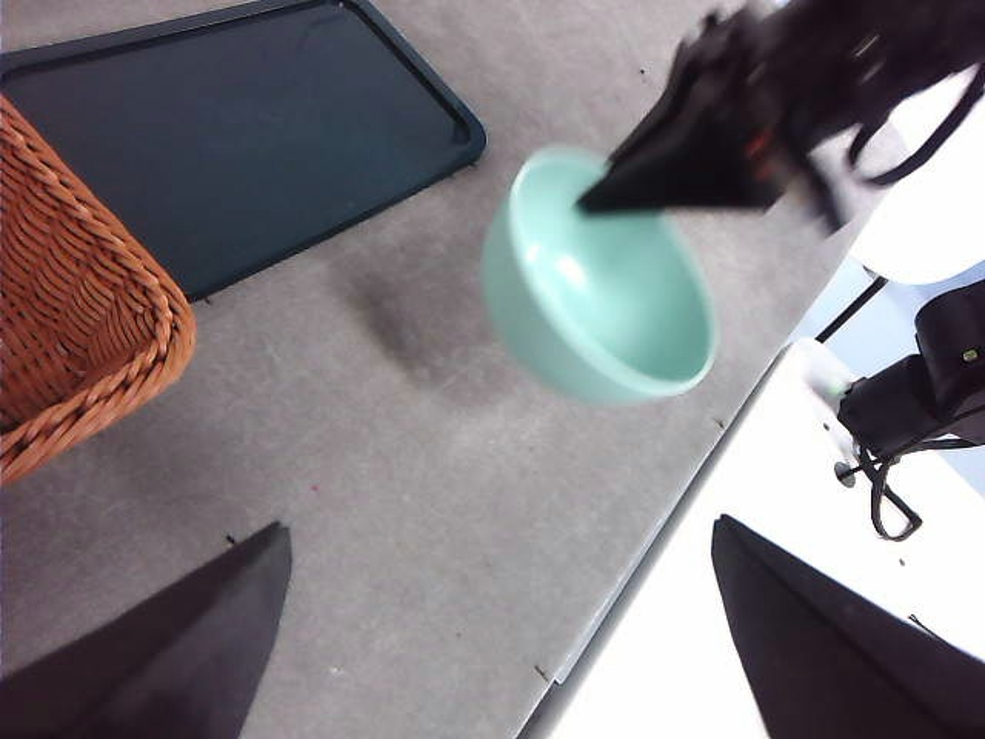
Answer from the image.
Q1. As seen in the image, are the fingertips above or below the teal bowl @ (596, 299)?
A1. below

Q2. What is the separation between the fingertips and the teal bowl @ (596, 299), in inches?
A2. roughly 10.9 in

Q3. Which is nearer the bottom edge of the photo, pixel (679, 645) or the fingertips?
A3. pixel (679, 645)

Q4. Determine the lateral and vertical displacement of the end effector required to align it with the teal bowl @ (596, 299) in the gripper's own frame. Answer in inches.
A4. right: 2.0 in, down: 1.1 in

